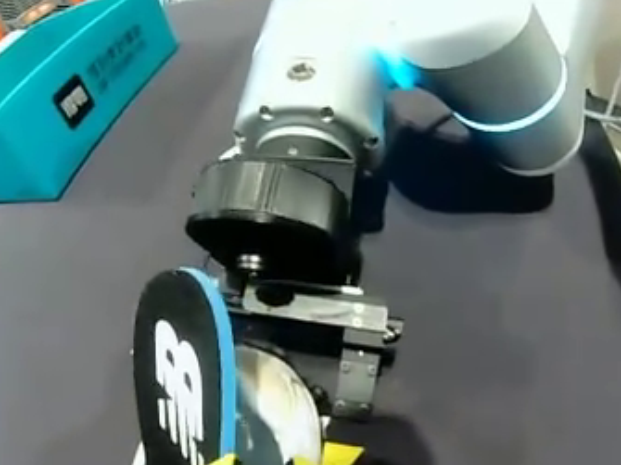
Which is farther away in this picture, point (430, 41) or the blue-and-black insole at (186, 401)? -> point (430, 41)
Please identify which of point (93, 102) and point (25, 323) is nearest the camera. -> point (25, 323)
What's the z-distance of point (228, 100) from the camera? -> 46.3 centimetres
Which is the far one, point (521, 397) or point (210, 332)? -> point (521, 397)
